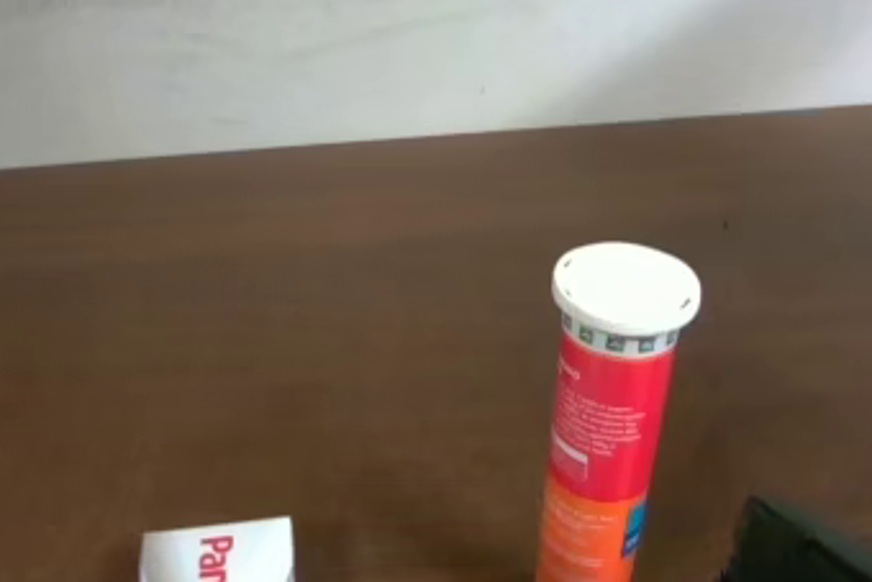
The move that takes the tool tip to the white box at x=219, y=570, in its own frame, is 3.5cm left, 13.4cm down and 12.0cm forward.
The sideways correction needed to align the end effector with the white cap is 7.1cm right.
